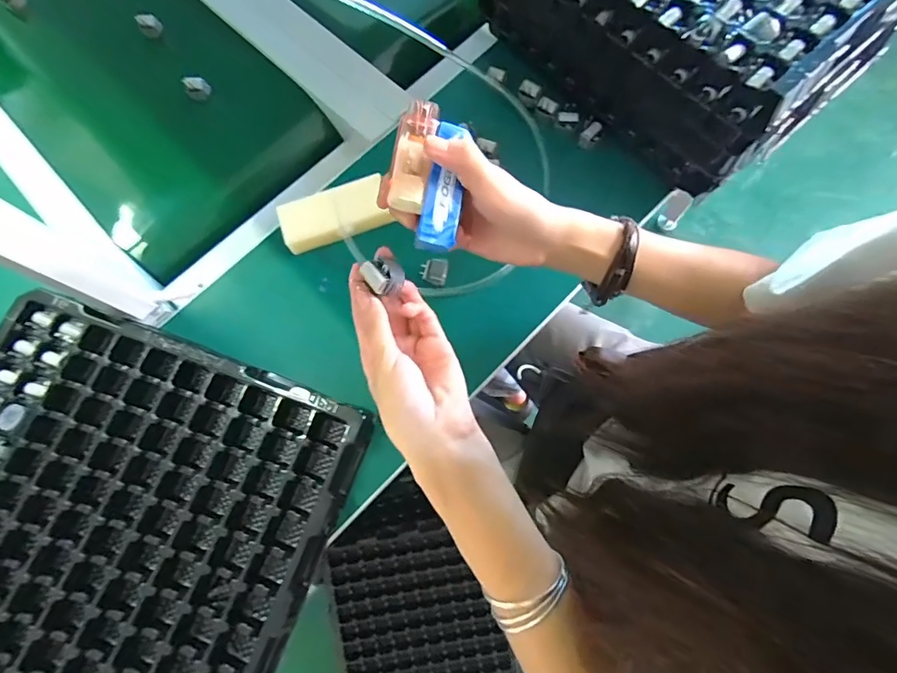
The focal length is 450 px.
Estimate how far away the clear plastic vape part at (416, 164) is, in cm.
28.9
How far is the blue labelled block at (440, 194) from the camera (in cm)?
28.5
